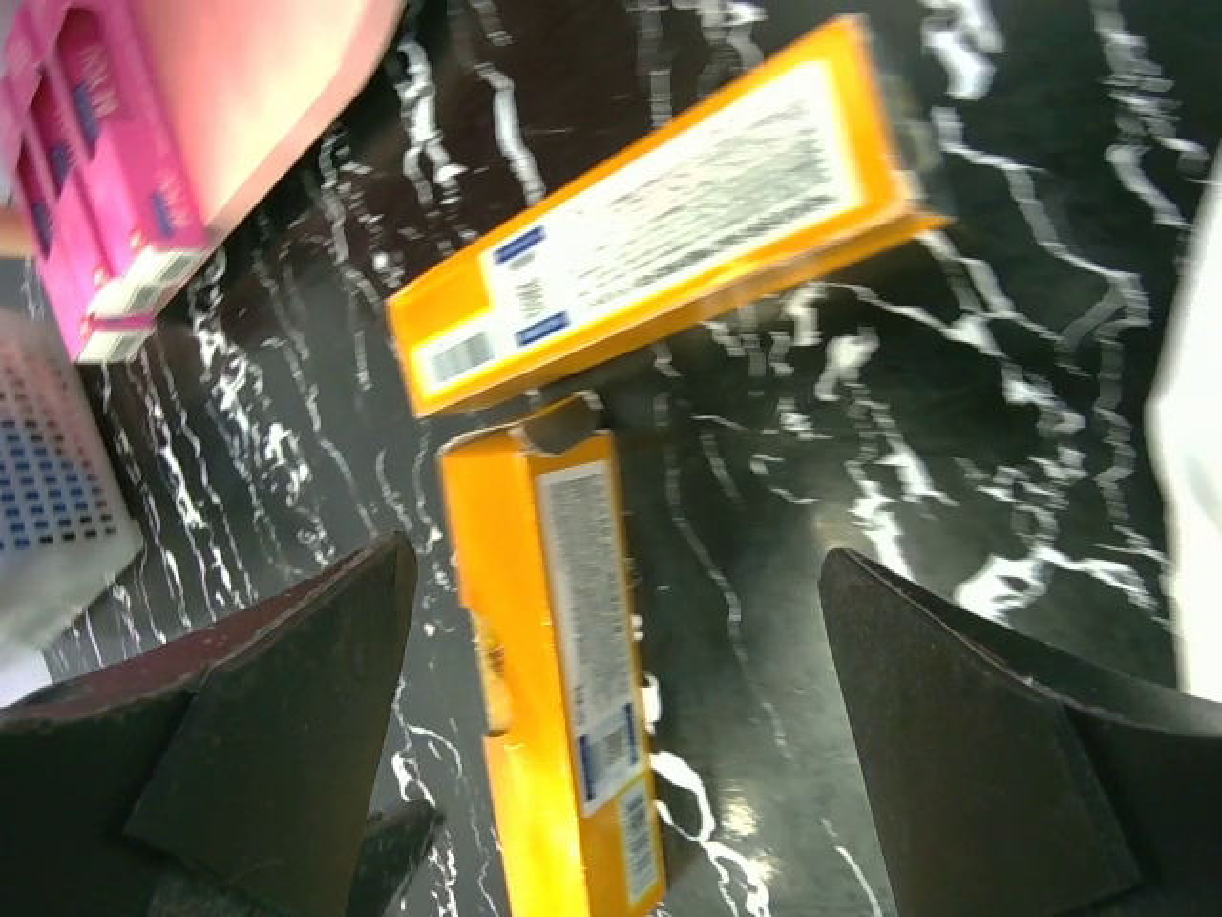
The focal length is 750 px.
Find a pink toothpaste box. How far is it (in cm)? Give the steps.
Location: (121, 138)
Opposite edges: (72, 159), (173, 136)
Size in the image = √((173 − 72)² + (159 − 136)²) = 104 px
Real size ≈ 5.2 cm
Depth = focal length × real size ÷ size in the image = 750 × 5.2 ÷ 104 = 37.5 cm
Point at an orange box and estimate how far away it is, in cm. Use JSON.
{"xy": [531, 486], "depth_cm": 24.1}
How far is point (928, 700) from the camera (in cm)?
9.5
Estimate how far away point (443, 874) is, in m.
0.384
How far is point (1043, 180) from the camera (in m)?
0.186
